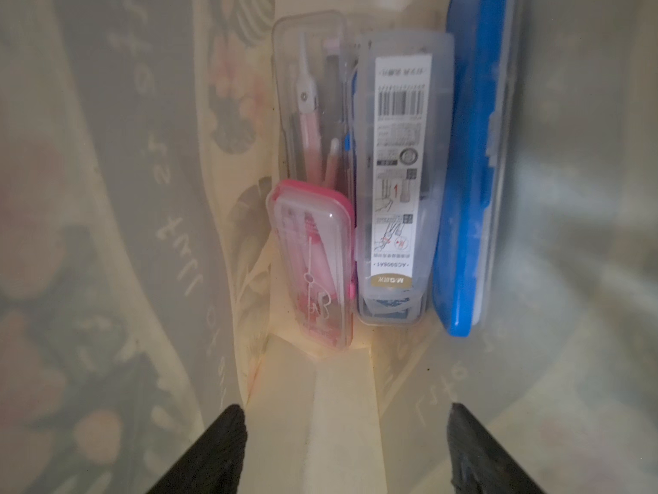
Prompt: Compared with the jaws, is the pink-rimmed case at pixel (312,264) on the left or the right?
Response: Hmm, left.

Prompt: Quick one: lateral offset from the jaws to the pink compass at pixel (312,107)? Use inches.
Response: 0.9in to the left, approximately.

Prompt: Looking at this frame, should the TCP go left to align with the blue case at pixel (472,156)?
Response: No

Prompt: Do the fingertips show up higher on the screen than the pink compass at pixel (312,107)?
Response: No.

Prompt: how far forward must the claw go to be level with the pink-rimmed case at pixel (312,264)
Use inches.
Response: Approx. 4.6in.

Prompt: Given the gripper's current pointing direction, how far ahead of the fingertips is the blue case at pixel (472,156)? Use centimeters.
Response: I'd say 7.0cm.

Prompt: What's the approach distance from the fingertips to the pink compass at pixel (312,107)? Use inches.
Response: Around 6.0in forward.

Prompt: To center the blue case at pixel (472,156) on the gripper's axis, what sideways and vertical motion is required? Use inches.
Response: The gripper should go 2.2in to the right and 2.5in up.

